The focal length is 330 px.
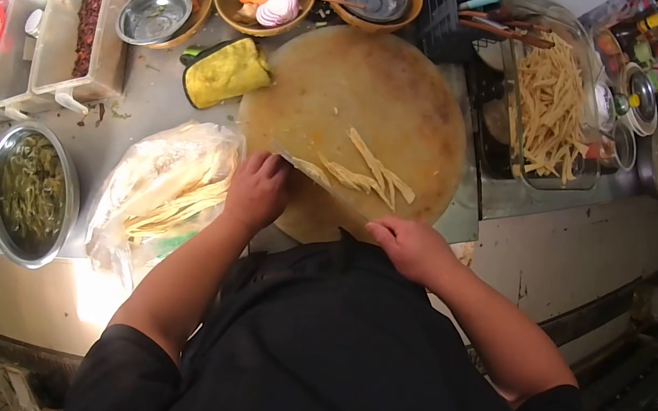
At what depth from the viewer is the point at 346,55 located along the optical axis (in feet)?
1.872

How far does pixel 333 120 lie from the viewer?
578 millimetres

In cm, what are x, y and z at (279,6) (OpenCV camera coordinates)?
(-8.3, -35.4, 50.9)

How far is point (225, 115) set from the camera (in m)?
0.572

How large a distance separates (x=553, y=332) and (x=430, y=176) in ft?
6.133

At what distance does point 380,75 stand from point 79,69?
61.2 cm

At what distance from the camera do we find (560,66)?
479mm

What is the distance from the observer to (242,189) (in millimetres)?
494

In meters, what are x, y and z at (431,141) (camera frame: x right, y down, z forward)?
(0.197, -0.119, 0.601)

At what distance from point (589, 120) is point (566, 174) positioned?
13.8cm

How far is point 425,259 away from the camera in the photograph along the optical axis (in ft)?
1.341

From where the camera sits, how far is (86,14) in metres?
0.470

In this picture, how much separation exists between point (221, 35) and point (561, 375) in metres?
0.791

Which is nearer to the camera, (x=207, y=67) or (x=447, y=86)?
(x=207, y=67)

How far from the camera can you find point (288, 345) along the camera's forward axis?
271mm

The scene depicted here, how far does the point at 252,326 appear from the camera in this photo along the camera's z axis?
0.303m

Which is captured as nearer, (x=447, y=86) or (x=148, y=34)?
(x=148, y=34)

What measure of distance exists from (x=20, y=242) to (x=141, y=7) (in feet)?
1.783

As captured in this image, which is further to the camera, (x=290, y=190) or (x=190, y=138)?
(x=290, y=190)

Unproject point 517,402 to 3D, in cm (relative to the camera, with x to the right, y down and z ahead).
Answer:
(24.5, 25.2, 31.6)

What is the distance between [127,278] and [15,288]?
1.707 metres
